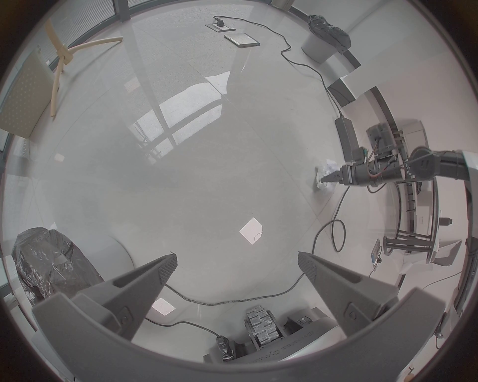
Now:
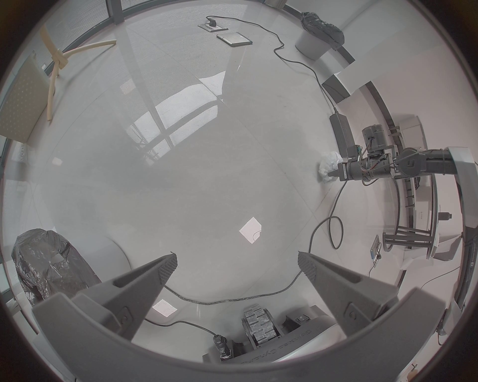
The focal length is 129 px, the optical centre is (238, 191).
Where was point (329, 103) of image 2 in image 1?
[335, 106]
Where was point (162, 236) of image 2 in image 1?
[167, 236]
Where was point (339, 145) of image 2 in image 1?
[344, 149]
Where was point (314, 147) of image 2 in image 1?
[320, 150]
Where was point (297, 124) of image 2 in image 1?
[303, 127]
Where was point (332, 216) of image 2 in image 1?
[336, 220]
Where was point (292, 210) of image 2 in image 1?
[297, 213]
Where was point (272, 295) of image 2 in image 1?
[275, 297]
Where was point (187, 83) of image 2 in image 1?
[195, 83]
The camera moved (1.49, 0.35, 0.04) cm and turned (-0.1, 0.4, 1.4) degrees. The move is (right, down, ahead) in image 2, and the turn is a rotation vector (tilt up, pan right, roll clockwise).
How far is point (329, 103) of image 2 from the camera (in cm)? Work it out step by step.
Same point in image 1: (335, 106)
Lens distortion: too large to triangulate
Depth ≈ 48.3 cm
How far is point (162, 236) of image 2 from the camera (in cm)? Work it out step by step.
Same point in image 1: (167, 236)
Lens distortion: too large to triangulate
Depth ≈ 28.2 cm
